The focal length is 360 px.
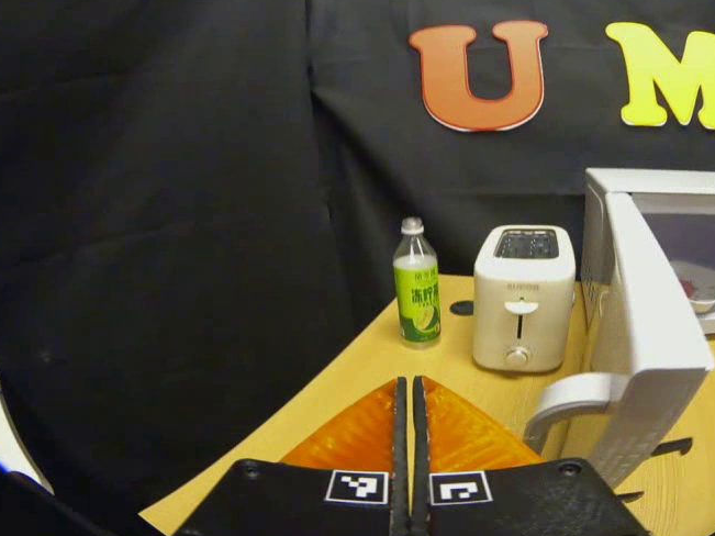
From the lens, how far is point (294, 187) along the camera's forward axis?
722 mm

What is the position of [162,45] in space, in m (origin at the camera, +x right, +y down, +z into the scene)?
(-0.416, -0.459, 0.476)

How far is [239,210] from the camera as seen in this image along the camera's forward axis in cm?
67.0

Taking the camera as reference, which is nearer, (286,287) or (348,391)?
(348,391)

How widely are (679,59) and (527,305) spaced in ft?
2.352

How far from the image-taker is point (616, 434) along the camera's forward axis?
0.297ft

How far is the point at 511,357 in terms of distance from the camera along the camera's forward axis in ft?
1.188

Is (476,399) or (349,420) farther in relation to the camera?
(476,399)

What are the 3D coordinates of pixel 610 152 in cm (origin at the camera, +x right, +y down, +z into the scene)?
(49.1, -25.1, 52.4)

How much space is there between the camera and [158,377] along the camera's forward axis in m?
0.635

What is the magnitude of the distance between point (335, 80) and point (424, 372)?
68.7 centimetres

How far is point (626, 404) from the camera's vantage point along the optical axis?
3.29 inches

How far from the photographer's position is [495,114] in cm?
59.1

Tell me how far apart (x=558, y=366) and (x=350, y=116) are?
66.2cm

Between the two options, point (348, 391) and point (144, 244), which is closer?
point (348, 391)

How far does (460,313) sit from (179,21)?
83.4 centimetres

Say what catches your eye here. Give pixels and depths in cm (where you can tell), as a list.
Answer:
- curved handle (583, 399)
- green-labelled bottle (415, 282): 42.8 cm
- white toaster (524, 299): 33.6 cm

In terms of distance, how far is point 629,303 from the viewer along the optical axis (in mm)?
110
